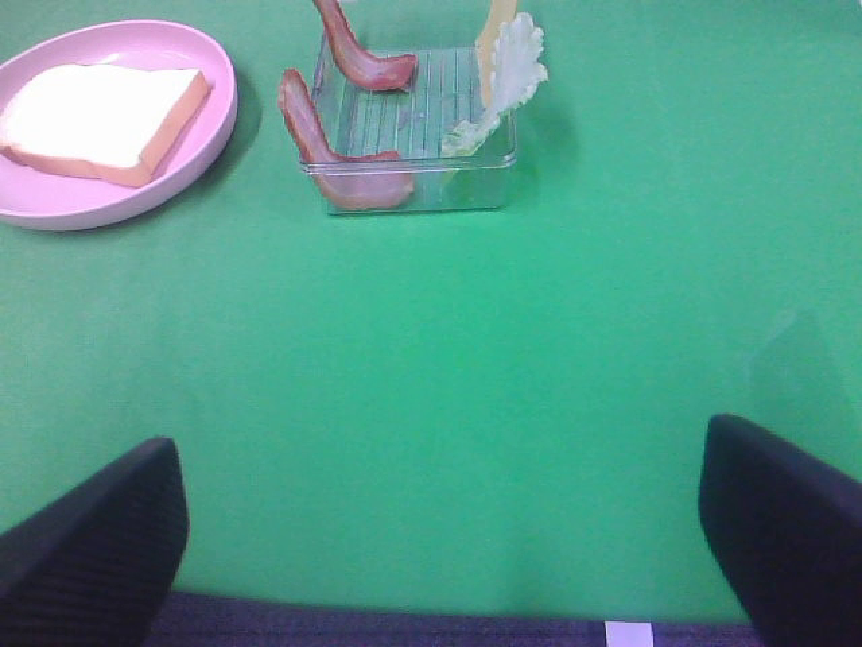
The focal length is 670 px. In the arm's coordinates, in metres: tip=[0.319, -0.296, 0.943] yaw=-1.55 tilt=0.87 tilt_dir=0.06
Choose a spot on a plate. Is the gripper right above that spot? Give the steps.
Plate: pixel (37, 201)
Where the gripper would land: (437, 595)
Offset right in the image ≈ -0.269 m
Offset up in the image ≈ 0.252 m
Image right, in the arm's axes = (cos(yaw), sin(yaw)) = (cos(-1.55), sin(-1.55)) = (0.021, -1.000)
Image up, in the arm's axes = (-sin(yaw), cos(yaw)) = (1.000, 0.021)
Move = offset right · image right + offset up · image up = -0.269 · (0.021, -1.000) + 0.252 · (1.000, 0.021) = (0.246, 0.274) m
Target = tip + move = (0.319, -0.296) + (0.246, 0.274) = (0.565, -0.022) m
Length of the move = √(0.246² + 0.274²) = 0.368 m
Lined up (within 0.02 m)? 0.368 ≥ 0.02, so no
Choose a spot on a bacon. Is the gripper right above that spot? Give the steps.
Bacon: pixel (372, 73)
Where the gripper would land: (437, 595)
Offset right in the image ≈ -0.045 m
Offset up in the image ≈ 0.365 m
Image right, in the arm's axes = (cos(yaw), sin(yaw)) = (cos(-1.55), sin(-1.55)) = (0.021, -1.000)
Image up, in the arm's axes = (-sin(yaw), cos(yaw)) = (1.000, 0.021)
Move = offset right · image right + offset up · image up = -0.045 · (0.021, -1.000) + 0.365 · (1.000, 0.021) = (0.364, 0.053) m
Target = tip + move = (0.319, -0.296) + (0.364, 0.053) = (0.683, -0.243) m
Length of the move = √(0.364² + 0.053²) = 0.368 m
Lined up (within 0.02 m)? 0.368 ≥ 0.02, so no
